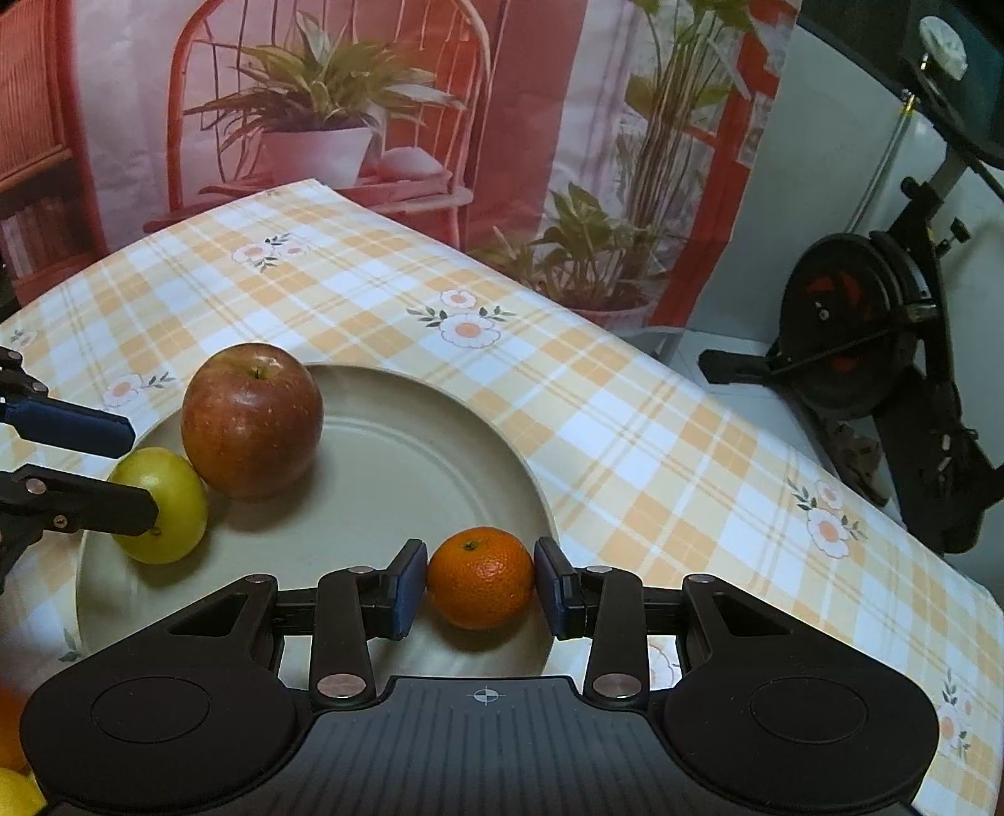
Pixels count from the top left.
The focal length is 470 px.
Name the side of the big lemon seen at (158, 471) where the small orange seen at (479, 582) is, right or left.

Right.

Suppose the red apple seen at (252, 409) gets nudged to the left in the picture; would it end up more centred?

No.

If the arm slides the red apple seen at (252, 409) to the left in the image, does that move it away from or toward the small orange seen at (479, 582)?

Away from.

